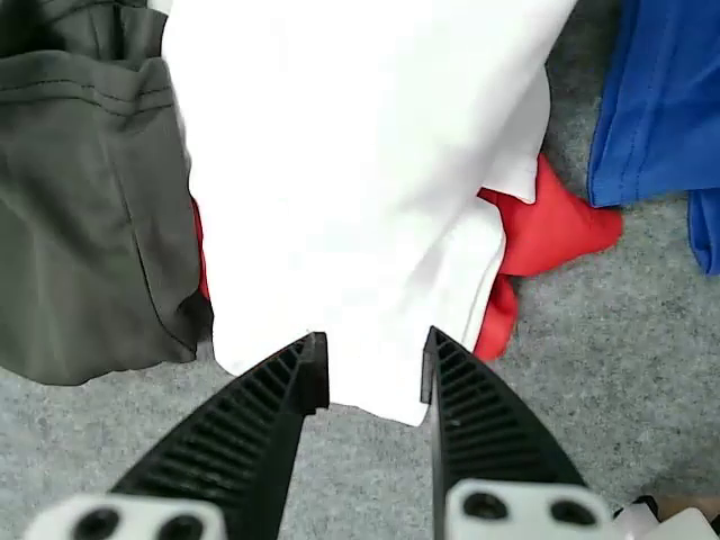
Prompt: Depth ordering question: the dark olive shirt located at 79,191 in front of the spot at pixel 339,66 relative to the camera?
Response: no

